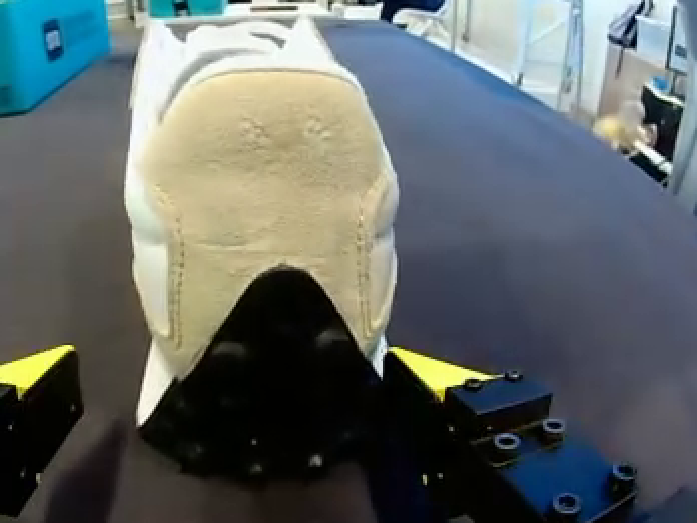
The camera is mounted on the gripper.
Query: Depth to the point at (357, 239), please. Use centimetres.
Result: 8.9 centimeters
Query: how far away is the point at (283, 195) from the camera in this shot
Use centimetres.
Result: 7.9 centimeters
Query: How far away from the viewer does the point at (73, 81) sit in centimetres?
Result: 45.7 centimeters
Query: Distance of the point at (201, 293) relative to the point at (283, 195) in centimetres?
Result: 2.6 centimeters
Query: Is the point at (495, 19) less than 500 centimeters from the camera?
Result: Yes
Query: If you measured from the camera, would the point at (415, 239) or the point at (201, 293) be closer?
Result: The point at (201, 293)
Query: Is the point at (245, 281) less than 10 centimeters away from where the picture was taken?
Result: Yes
